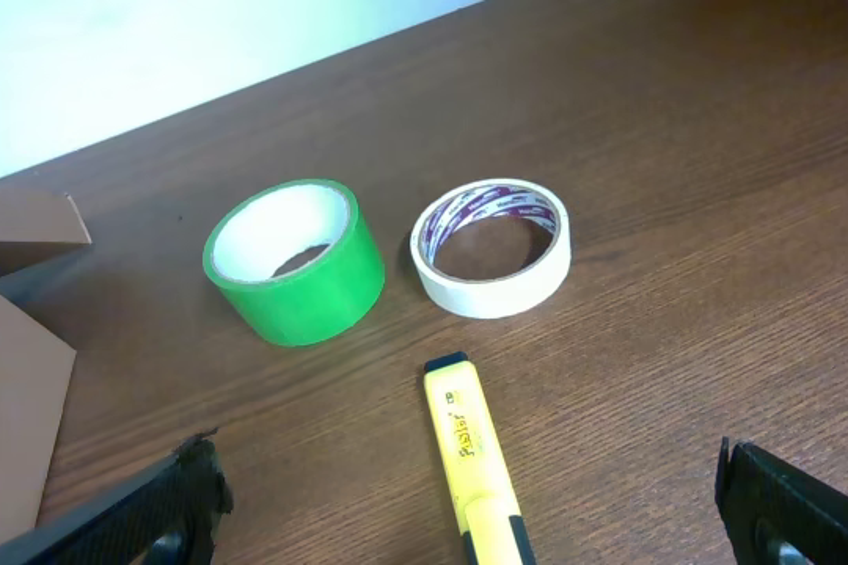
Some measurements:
- As viewed from the wrist camera, by how much is the yellow highlighter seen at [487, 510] above or below the gripper's line? Tell me briefly.
- 3.6 inches down.
- The green tape roll seen at [299, 306] — how far ahead of the fingertips along the approach axis? Tell me briefly.
- Around 6.5 inches forward.
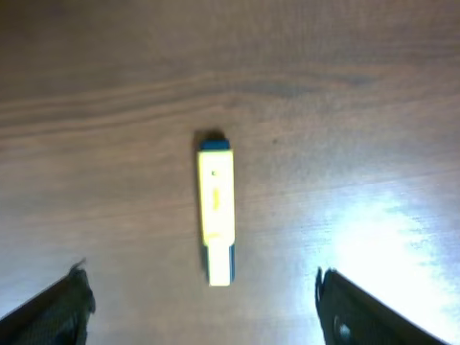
- The yellow highlighter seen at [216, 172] — how far ahead of the fingertips along the approach axis? Tell me briefly.
- Around 5.5 inches forward.
